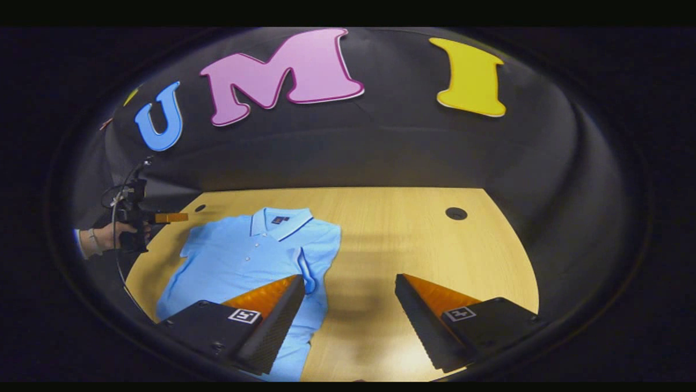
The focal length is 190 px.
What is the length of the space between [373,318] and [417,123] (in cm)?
44.8

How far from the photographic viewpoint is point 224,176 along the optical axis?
57.0cm

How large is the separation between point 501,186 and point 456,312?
62.8 centimetres

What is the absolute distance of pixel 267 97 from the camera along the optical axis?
34.0cm

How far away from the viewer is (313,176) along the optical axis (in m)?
0.553

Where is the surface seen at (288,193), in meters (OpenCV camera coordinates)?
(-0.196, -0.009, 0.592)

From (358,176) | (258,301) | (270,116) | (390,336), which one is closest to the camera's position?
(258,301)

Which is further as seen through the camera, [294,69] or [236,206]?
[236,206]

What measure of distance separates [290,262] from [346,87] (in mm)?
426

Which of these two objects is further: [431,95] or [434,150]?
[434,150]

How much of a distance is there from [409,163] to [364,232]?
242mm

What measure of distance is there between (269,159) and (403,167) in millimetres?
389

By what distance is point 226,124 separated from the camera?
1.293 ft

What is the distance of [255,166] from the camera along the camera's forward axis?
1.748 feet

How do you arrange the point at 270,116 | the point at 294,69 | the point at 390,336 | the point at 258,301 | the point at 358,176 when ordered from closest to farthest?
the point at 258,301, the point at 390,336, the point at 294,69, the point at 270,116, the point at 358,176

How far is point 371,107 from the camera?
35.8 centimetres

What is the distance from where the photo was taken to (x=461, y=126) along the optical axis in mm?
356

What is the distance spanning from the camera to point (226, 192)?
26.42 inches

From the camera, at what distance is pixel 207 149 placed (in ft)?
1.519

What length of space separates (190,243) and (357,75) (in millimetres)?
677

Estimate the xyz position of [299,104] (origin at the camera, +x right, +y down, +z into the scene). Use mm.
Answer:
(-106, -233, 360)

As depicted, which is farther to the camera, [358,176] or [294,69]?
[358,176]

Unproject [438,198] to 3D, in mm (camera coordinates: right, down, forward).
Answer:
(259, 4, 487)
